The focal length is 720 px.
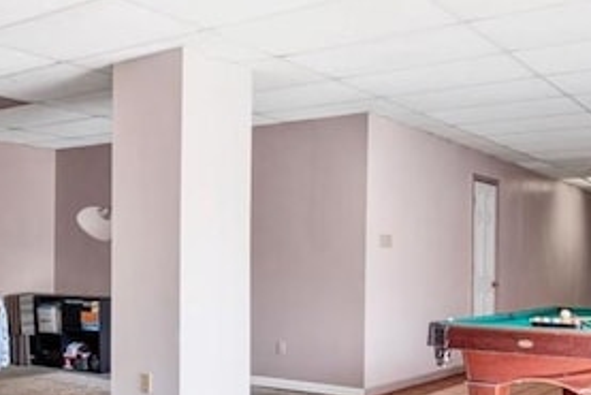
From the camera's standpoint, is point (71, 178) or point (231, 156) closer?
point (231, 156)

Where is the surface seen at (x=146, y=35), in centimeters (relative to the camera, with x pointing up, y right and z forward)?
(94, -86, 435)

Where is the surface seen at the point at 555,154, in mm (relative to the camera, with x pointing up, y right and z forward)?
(504, 3098, 8383)

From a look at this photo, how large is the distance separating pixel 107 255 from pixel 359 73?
14.9 ft

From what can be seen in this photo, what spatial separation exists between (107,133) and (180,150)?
3507 millimetres

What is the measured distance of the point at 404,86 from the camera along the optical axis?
5389mm

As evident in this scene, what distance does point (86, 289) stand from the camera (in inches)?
345

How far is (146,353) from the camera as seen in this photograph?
15.3ft

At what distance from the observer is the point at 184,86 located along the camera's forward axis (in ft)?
15.0

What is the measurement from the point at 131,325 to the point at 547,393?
3842 millimetres

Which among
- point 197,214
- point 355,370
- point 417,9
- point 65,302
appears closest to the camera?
point 417,9

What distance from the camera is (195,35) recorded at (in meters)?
4.33

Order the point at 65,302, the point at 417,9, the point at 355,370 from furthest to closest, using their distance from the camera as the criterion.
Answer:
the point at 65,302
the point at 355,370
the point at 417,9

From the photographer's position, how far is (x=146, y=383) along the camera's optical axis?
4670 millimetres

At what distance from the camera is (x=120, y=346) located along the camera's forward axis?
15.7 ft

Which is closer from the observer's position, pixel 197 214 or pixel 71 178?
pixel 197 214

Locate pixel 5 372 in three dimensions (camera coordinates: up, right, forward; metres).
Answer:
(-1.79, -2.92, 7.56)

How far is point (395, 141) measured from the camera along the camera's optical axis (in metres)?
6.74

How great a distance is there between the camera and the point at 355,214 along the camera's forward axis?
6360 millimetres

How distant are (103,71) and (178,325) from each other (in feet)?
6.24

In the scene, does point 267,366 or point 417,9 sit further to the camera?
point 267,366

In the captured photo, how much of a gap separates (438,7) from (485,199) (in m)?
5.15

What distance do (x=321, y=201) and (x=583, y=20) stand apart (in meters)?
3.26
